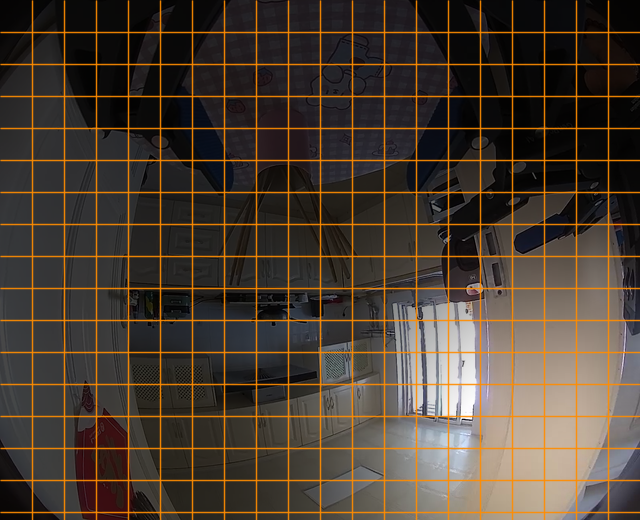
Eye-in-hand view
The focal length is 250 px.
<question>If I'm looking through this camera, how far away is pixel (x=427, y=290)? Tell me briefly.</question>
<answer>Estimated at 225 cm.</answer>
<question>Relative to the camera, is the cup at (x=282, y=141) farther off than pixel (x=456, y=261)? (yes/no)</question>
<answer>no</answer>
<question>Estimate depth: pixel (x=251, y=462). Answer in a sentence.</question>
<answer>The depth is 157 cm.</answer>
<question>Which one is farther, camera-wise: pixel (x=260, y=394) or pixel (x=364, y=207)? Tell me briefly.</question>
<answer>Probably pixel (x=364, y=207).</answer>
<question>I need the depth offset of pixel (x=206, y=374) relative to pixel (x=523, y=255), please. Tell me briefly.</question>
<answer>Around 141 cm deeper.</answer>
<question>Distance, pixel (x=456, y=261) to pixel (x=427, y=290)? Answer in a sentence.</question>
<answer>I'd say 152 cm.</answer>
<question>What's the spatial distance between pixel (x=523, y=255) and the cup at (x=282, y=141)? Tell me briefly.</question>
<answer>Roughly 43 cm in a straight line.</answer>
